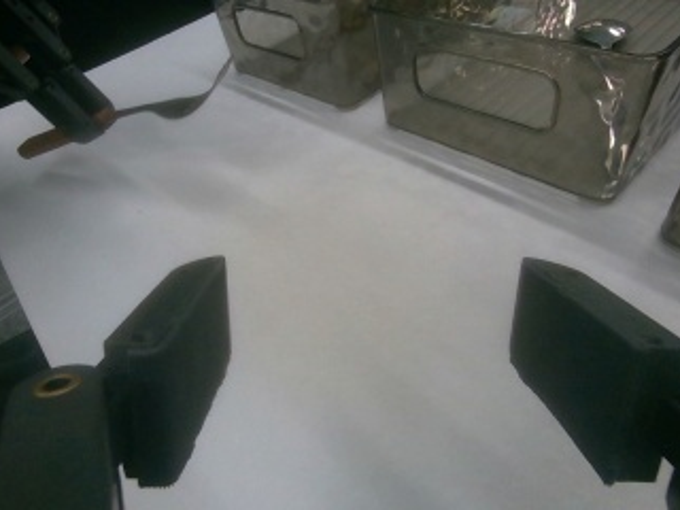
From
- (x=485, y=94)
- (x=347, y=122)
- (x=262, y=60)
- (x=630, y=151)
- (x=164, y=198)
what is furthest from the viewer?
(x=262, y=60)

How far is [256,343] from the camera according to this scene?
0.211 metres

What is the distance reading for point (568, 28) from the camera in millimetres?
362

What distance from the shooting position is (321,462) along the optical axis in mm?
171

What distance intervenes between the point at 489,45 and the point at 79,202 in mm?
273

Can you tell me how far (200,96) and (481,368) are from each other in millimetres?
320

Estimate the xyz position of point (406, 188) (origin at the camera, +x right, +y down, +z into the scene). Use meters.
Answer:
(0.038, -0.039, 0.267)

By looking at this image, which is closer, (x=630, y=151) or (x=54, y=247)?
(x=630, y=151)

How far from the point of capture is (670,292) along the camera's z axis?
195 millimetres

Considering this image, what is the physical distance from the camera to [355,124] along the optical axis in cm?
32.1

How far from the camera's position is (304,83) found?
349mm

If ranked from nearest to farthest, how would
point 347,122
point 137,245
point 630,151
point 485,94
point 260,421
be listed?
point 260,421, point 630,151, point 485,94, point 137,245, point 347,122

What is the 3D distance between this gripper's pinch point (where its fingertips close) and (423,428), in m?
0.088

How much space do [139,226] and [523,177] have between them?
0.750 feet

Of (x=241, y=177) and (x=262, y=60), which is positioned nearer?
(x=241, y=177)

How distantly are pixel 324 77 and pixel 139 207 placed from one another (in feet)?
0.510

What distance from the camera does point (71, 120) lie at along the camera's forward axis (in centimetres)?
28.6

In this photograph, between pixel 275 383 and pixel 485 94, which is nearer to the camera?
pixel 275 383

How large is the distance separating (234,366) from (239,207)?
0.110 m

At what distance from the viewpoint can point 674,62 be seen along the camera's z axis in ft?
0.624

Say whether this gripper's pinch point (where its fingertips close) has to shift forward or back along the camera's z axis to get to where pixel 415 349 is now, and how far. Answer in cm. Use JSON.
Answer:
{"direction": "forward", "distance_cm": 8.4}

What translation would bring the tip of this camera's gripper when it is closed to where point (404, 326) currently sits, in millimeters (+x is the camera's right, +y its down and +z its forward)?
(22, 25, 92)

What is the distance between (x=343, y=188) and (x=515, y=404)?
0.154 m

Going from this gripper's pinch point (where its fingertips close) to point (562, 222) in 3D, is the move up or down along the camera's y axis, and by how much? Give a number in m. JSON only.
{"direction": "up", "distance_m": 0.023}

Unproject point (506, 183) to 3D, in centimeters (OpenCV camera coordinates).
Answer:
(9.2, -3.9, 25.6)

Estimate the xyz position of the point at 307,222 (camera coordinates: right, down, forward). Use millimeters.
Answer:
(-19, -19, 261)

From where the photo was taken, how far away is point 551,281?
8.9 cm
